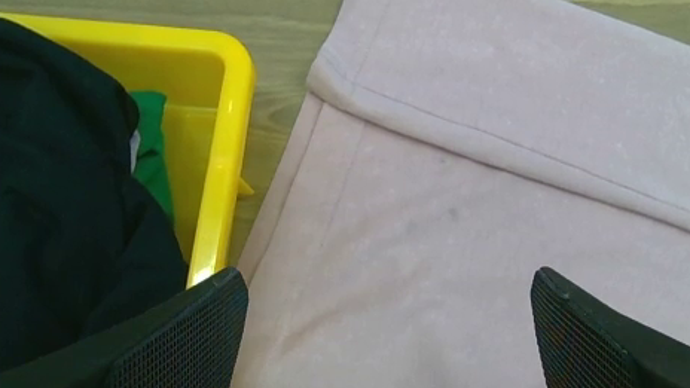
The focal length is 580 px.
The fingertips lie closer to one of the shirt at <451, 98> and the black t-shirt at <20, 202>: the black t-shirt.
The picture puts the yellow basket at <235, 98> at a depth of 257 mm.
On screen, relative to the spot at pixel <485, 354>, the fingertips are higher.
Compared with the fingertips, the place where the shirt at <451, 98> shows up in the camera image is higher.
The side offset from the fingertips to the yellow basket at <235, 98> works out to 71 mm to the left.
